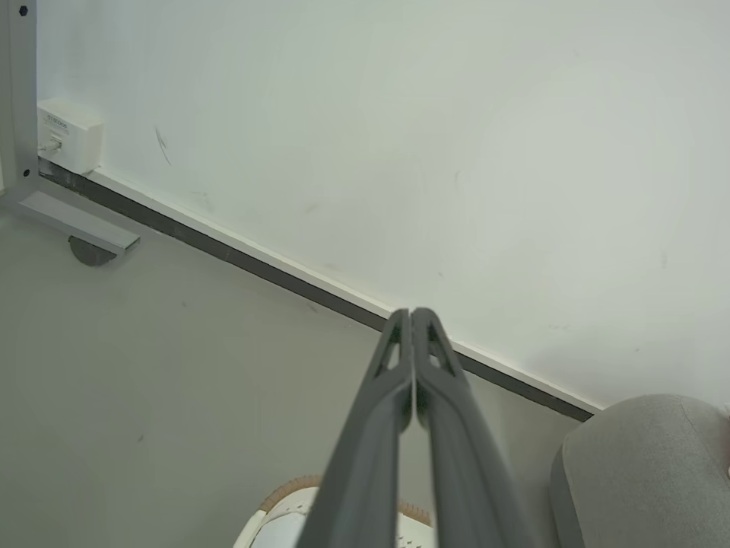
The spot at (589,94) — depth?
It's about 51.3 cm away.
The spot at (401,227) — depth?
It's about 67.8 cm away.
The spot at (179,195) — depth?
It's about 71.2 cm away.
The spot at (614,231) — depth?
It's about 61.2 cm away.
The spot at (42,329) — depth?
It's about 53.0 cm away.
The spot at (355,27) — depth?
It's about 52.5 cm away.
